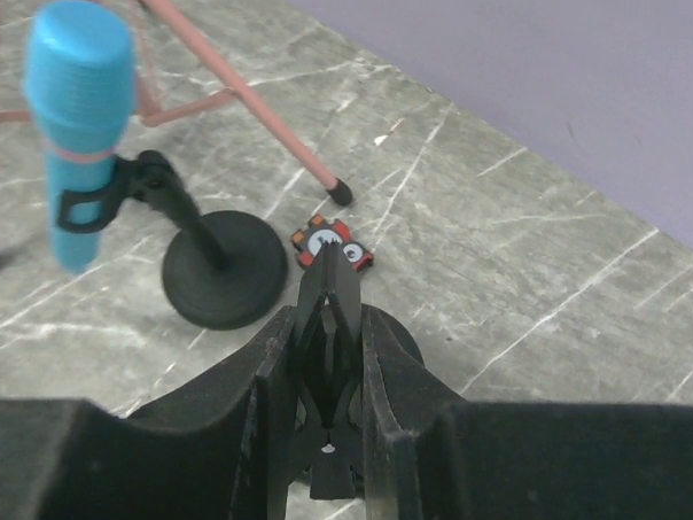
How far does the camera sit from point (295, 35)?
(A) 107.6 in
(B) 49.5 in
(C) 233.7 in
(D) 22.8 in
D
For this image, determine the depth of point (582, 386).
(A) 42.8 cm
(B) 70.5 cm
A
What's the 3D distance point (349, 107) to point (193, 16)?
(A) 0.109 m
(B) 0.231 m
B
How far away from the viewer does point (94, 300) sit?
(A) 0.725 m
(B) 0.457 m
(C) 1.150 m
B
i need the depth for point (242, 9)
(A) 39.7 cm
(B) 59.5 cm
B
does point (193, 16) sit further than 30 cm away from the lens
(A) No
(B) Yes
B
